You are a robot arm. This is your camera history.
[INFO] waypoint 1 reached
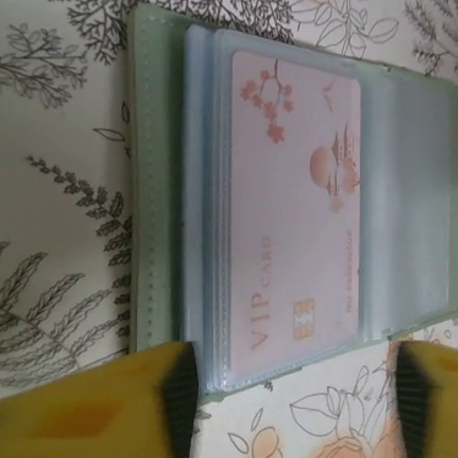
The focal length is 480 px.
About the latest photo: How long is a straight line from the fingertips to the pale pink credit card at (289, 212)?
approx 5.4 cm

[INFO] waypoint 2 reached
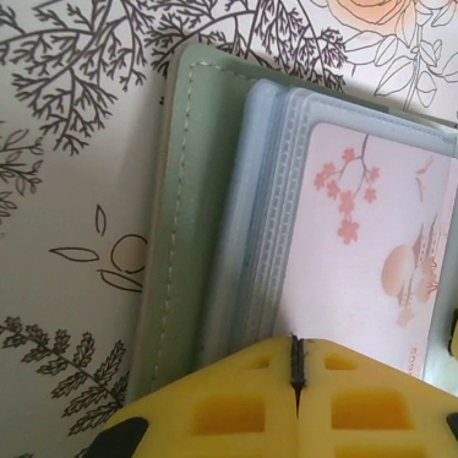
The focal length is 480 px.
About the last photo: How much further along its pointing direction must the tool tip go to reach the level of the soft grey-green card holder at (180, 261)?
The soft grey-green card holder at (180, 261): 0.6 cm.

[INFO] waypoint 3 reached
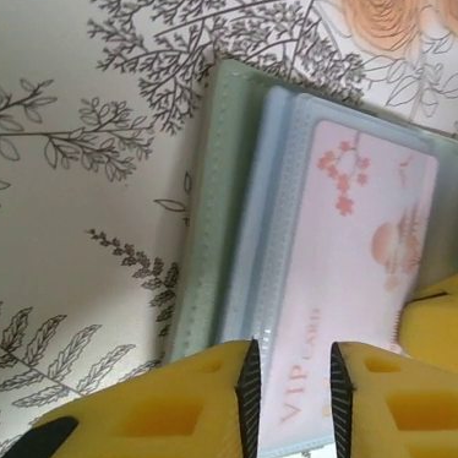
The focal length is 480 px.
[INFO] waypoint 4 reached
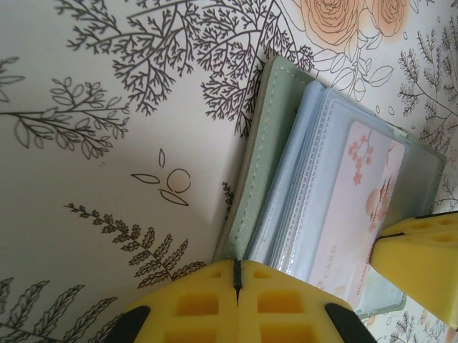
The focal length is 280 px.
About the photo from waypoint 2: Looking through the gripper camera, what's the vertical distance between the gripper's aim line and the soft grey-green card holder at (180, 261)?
2.0 cm up in the wrist view.

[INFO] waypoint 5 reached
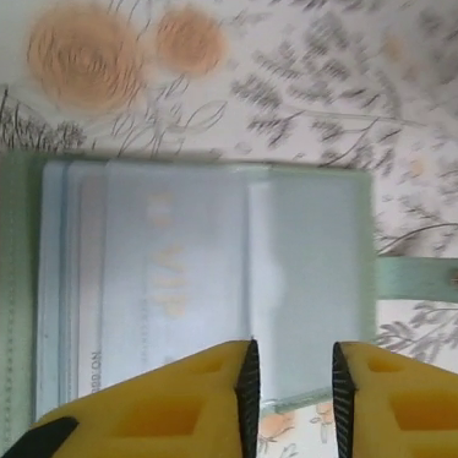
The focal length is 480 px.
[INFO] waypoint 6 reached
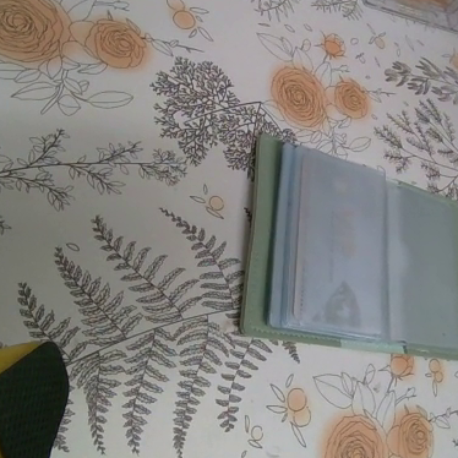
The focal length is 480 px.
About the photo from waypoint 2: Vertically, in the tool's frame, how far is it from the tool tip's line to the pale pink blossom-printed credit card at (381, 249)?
Target offset 0.9 cm up.

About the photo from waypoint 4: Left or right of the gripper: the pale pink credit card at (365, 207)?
right

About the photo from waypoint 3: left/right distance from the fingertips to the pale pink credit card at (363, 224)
Maybe 2.0 cm right.

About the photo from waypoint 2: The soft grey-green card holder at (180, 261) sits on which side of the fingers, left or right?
Pretty sure it's left.

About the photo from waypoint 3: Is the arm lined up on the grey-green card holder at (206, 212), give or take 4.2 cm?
Yes.

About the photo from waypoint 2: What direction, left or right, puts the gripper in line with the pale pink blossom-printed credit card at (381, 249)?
Right.

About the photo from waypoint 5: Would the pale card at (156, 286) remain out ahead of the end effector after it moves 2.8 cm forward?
Yes.

